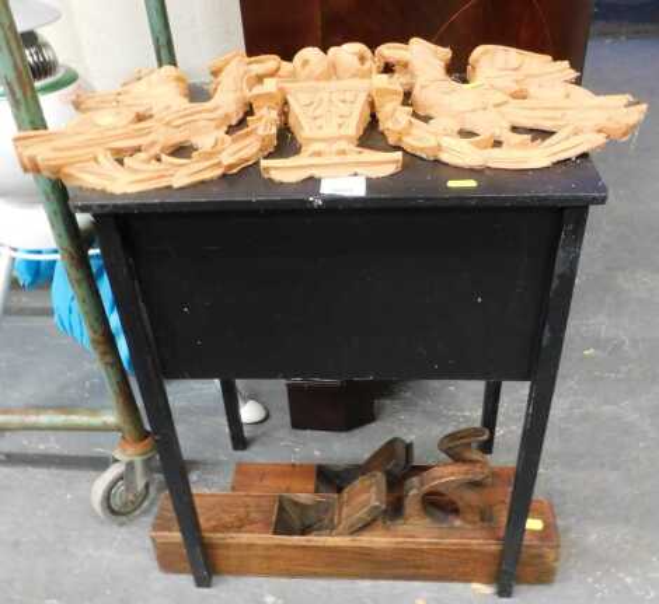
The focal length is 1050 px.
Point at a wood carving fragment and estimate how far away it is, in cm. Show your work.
Pixel: (328, 117)
Edges: (14, 139), (642, 105)
Apparent size = √((642 - 14)² + (139 - 105)²) = 629 px
True size ≈ 66.3 cm
Distance from the camera = focal length × true size / apparent size = 1050 × 66.3 / 629 = 110.7 cm
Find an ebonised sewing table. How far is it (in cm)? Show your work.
Pixel: (349, 292)
Edges: (118, 300), (572, 287)
Apparent size = √((572 - 118)² + (300 - 287)²) = 454 px
True size ≈ 46.8 cm
Distance from the camera = focal length × true size / apparent size = 1050 × 46.8 / 454 = 108.2 cm
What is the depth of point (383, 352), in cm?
112.7
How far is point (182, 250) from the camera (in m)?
1.071
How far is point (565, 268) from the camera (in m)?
1.038
